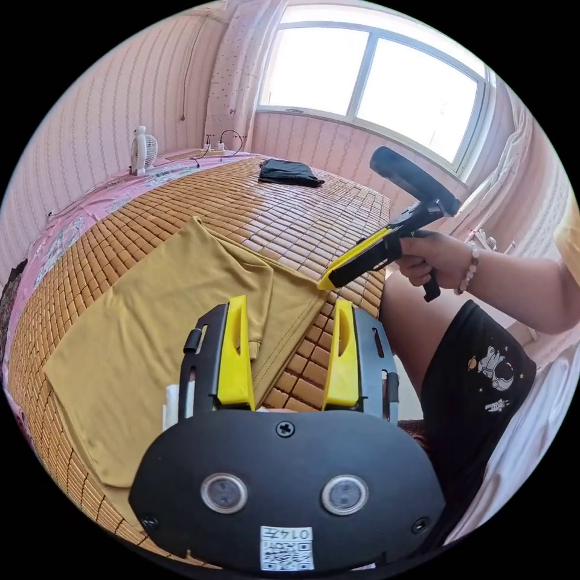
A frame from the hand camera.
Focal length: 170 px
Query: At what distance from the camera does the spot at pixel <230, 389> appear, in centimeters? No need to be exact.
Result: About 6 centimeters.
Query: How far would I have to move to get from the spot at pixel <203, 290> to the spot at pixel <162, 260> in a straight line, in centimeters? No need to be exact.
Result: I'd say 9 centimeters.
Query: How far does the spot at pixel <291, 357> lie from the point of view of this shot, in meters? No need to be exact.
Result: Around 0.15 meters.
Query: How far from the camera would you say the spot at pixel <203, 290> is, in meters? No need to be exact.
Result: The camera is 0.17 meters from the spot at pixel <203, 290>.
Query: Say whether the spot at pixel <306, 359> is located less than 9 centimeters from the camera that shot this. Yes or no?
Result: No.
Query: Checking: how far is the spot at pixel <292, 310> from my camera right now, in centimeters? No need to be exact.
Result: I'd say 18 centimeters.
